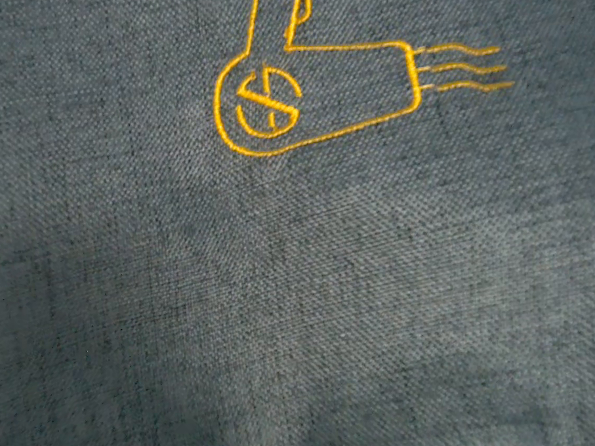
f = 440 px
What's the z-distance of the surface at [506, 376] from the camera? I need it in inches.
4.5 inches from the camera.

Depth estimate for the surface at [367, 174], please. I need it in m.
Roughly 0.118 meters from the viewpoint.

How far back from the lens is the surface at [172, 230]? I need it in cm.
The surface at [172, 230] sits about 10.6 centimeters away.

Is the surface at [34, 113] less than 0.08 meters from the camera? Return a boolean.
false

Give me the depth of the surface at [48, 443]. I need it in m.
I'd say 0.090 meters.

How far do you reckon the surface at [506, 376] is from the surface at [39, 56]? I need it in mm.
Roughly 135 millimeters in a straight line.

